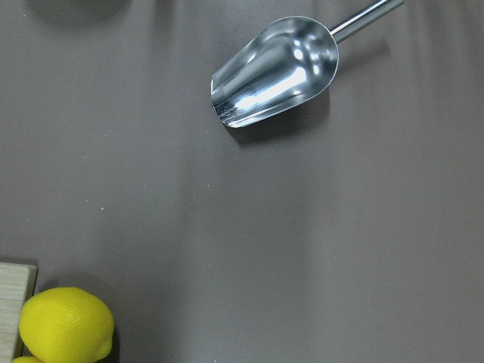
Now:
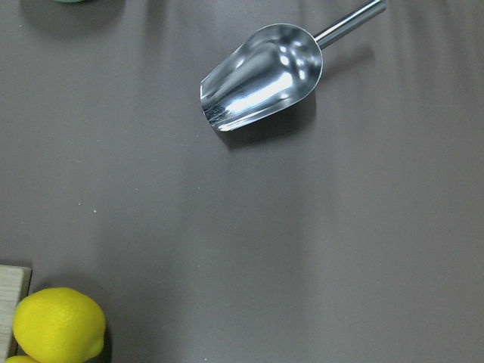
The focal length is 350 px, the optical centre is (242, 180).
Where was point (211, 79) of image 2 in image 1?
[222, 74]
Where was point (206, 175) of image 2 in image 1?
[216, 172]
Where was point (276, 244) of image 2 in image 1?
[287, 244]
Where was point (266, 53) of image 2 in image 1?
[279, 47]
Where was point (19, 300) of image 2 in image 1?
[25, 300]
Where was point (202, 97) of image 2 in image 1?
[212, 92]
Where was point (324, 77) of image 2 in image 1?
[339, 73]
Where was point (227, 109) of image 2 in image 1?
[237, 105]
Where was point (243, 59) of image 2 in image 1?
[255, 53]
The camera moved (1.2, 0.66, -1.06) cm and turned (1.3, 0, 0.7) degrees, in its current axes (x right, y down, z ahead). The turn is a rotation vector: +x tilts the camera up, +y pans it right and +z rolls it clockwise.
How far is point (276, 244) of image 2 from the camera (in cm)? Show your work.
Match in image 1: (287, 244)
Lens distortion: small
Corrected for the turn = (287, 244) rotated by (-1.3, 0, -0.7) degrees = (288, 252)
Disparity in x = 288 − 276 = 12 px
Pixels from centre = 288 − 242 = 46 px
Depth = (focal length × move right − pixels from centre × move ahead) / disparity = (350 × 1.2 − 46 × (-1.06)) / 12 = (420 − (-48.76)) / 12 = 468.76 / 12 = 39.1 cm
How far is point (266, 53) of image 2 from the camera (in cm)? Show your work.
Match in image 1: (279, 47)
Lens distortion: small
Corrected for the turn = (279, 47) rotated by (-1.3, 0, -0.7) degrees = (277, 56)
Disparity in x = 277 − 266 = 11 px
Pixels from centre = 277 − 242 = 35 px
Depth = (focal length × move right − pixels from centre × move ahead) / disparity = (350 × 1.2 − 35 × (-1.06)) / 11 = (420 − (-37.1)) / 11 = 457.1 / 11 = 41.6 cm
